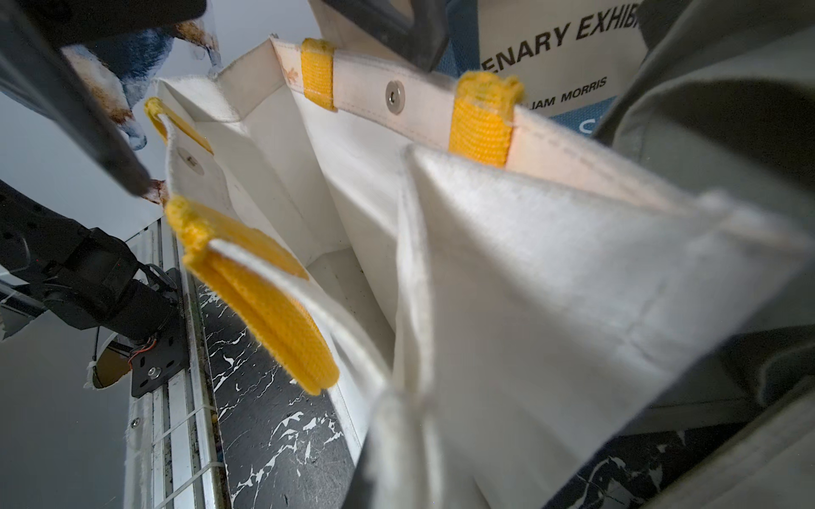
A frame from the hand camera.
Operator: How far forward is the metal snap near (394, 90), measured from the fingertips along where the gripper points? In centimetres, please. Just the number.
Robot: 9.5
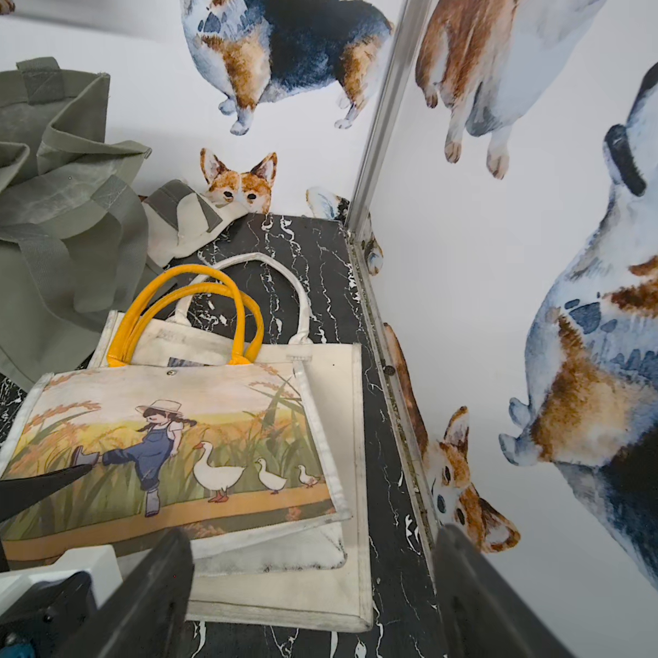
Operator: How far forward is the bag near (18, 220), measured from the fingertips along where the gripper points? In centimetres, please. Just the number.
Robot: 32.1
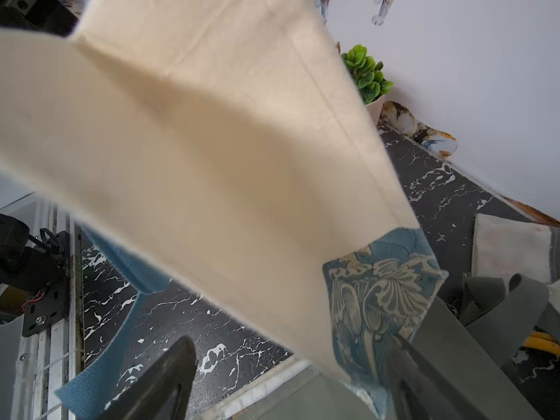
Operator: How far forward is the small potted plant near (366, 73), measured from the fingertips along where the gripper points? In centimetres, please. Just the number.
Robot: 37.6
